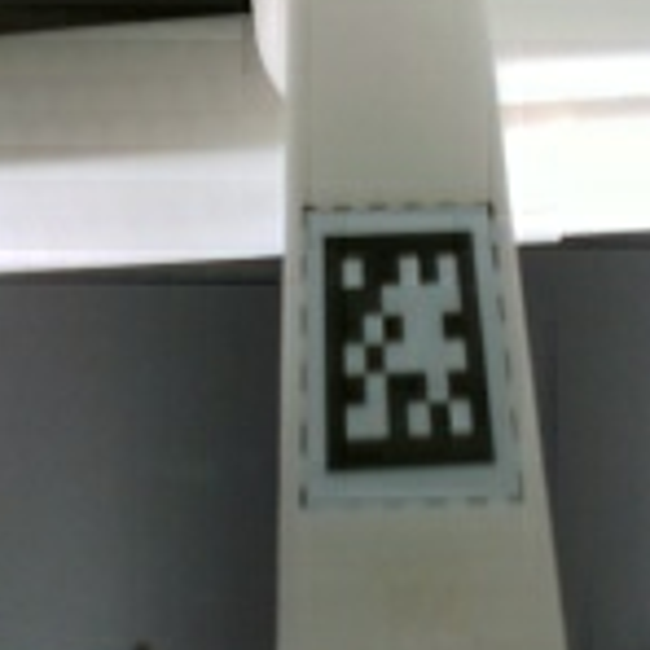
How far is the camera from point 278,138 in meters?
0.162

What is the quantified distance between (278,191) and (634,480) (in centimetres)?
16.3

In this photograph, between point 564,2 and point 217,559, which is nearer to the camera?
point 564,2

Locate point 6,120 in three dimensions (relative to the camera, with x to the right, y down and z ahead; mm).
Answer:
(-78, -28, 174)

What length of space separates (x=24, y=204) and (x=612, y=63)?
0.449ft

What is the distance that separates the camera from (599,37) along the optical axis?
0.149 meters

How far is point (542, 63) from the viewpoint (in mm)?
149

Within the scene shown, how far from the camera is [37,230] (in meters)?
0.175

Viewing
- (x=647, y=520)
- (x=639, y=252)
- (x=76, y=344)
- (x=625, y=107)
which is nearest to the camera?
(x=625, y=107)

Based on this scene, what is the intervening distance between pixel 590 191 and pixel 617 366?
0.079 m

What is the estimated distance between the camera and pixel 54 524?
0.295 meters

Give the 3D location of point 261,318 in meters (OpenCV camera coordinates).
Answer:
(-0.021, -0.001, 0.230)

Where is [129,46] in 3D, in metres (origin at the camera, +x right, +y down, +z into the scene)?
(-0.049, -0.040, 0.179)

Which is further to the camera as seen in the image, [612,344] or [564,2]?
[612,344]

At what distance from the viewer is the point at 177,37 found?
0.178 m

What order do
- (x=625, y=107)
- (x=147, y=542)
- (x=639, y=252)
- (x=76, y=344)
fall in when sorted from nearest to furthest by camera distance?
1. (x=625, y=107)
2. (x=639, y=252)
3. (x=76, y=344)
4. (x=147, y=542)

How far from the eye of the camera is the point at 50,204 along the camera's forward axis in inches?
6.74

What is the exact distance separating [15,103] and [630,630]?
27.1cm

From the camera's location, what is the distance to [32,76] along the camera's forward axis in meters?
0.179

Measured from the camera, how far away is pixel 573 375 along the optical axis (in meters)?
0.231
